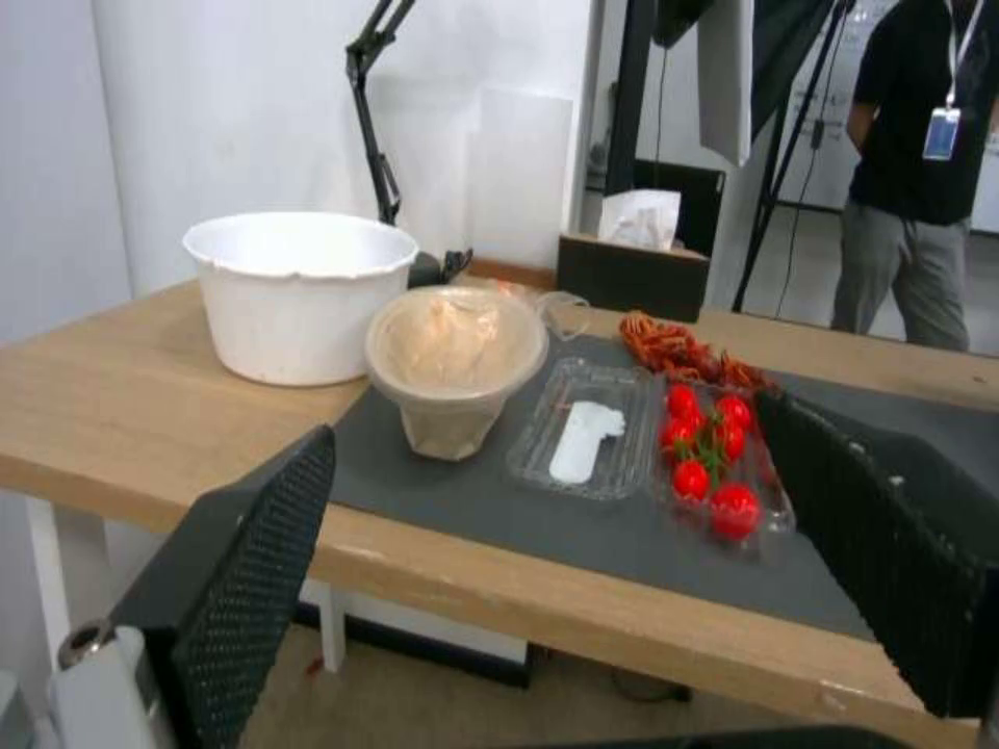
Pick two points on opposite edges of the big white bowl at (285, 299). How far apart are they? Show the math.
Physical span: about 17.8 cm
Edge pixels: (202, 299), (392, 299)
Apparent span = 392 - 202 = 190 px
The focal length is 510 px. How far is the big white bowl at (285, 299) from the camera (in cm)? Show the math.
Depth = focal length * physical span / apparent span = 510 * 17.8 / 190 = 47.8 cm
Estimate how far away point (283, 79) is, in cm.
91.9
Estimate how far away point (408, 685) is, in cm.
119.6
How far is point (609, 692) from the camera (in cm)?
123.6
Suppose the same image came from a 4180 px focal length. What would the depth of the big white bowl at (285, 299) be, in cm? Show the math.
Depth = focal length * physical span / apparent span = 4180 * 17.8 / 190 = 391.6 cm
